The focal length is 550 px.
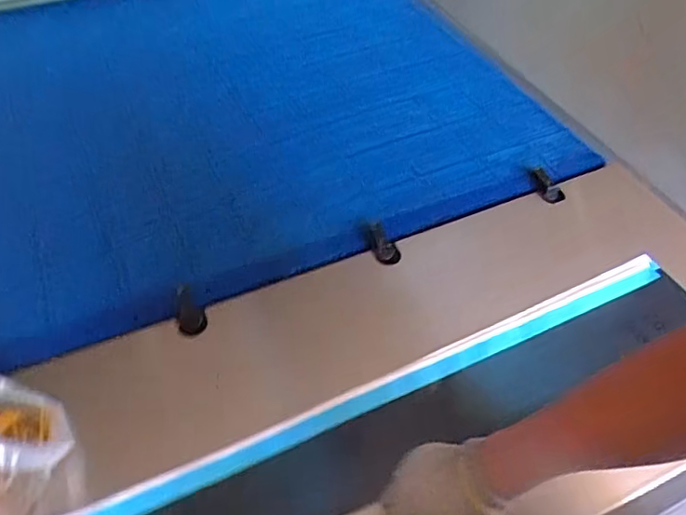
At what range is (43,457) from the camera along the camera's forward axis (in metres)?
0.571

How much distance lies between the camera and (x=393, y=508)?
504 millimetres

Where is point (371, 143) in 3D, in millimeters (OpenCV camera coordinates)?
(54, -212, 1012)

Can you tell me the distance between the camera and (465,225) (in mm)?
887

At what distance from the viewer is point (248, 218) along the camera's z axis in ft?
3.179

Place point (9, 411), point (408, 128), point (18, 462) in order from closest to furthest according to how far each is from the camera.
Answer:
1. point (18, 462)
2. point (9, 411)
3. point (408, 128)

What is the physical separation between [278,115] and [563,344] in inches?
24.43

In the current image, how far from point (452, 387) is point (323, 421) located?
16.5cm

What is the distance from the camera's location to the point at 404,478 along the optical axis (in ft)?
1.632

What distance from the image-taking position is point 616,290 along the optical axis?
779mm

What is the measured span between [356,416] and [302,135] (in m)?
0.609

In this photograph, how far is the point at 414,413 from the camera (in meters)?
0.667

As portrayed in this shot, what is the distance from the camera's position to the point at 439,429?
2.209ft

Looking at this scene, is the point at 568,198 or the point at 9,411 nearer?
the point at 9,411

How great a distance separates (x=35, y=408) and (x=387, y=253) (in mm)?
490

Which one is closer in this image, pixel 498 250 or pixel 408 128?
pixel 498 250

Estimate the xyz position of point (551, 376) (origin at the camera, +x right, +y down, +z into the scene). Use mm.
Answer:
(266, 152, 701)

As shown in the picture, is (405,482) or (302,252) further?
(302,252)

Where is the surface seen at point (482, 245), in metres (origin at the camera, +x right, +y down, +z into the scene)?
(0.234, -0.020, 0.914)

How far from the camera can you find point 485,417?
26.82 inches

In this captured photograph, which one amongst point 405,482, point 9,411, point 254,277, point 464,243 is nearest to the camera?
point 405,482

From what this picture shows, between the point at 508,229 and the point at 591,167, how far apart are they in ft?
0.718

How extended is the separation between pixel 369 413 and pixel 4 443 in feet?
1.246
